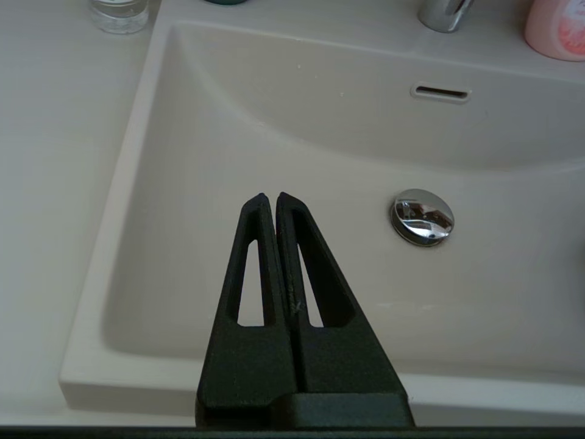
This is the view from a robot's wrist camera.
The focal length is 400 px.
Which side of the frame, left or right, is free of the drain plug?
left
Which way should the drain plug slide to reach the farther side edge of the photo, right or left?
left
